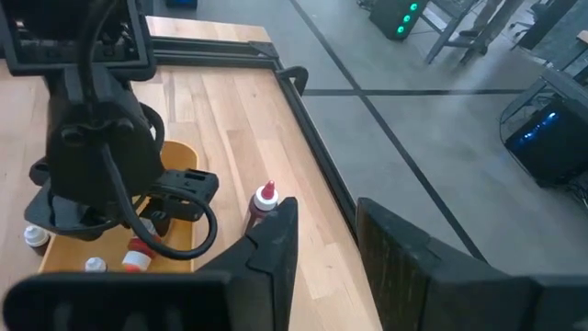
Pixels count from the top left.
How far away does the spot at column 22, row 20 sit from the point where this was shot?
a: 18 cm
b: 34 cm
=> a
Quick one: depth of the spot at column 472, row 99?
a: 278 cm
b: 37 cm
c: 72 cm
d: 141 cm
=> a
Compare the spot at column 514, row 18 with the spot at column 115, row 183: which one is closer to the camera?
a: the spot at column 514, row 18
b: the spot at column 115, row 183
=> b
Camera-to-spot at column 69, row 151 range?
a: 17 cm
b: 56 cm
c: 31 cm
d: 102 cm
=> a
